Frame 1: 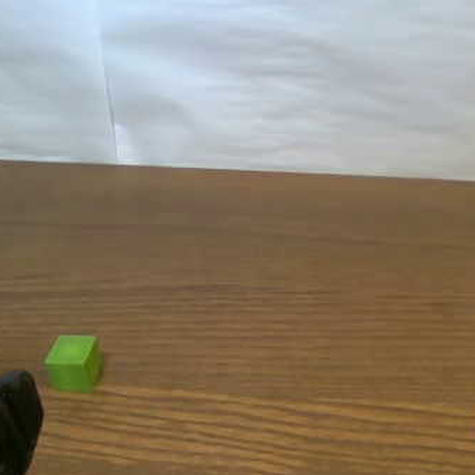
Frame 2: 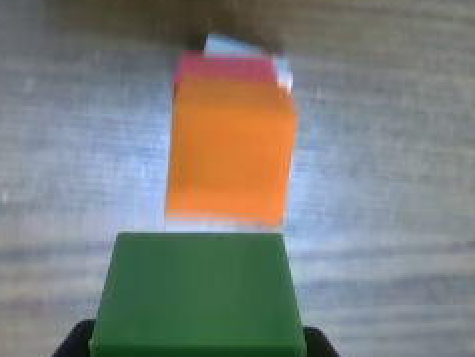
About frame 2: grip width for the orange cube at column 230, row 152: 2.7 centimetres.
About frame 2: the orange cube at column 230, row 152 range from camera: 14.4 centimetres.
